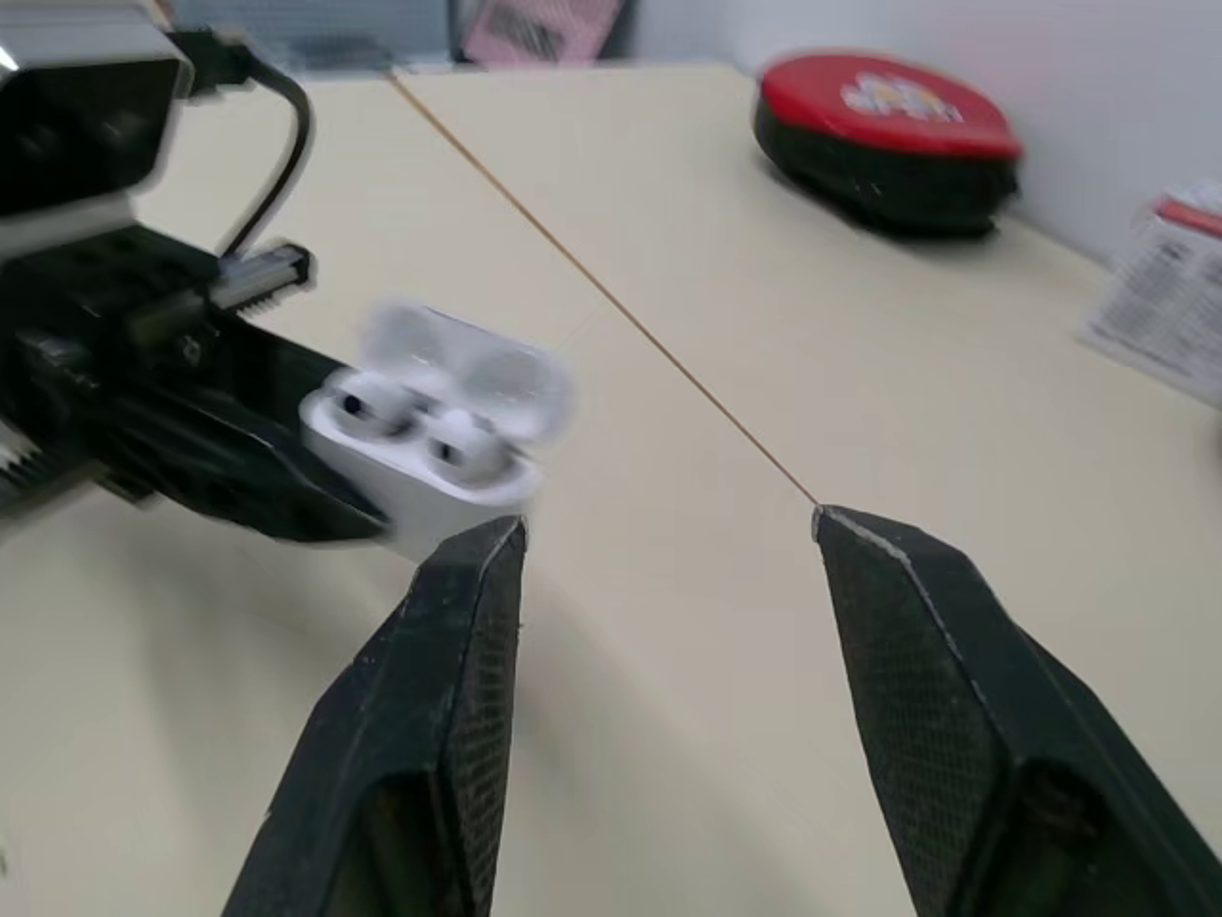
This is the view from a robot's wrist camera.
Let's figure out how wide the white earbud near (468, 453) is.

17 mm.

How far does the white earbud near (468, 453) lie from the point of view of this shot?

150 mm.

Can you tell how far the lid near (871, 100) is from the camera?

557 mm.

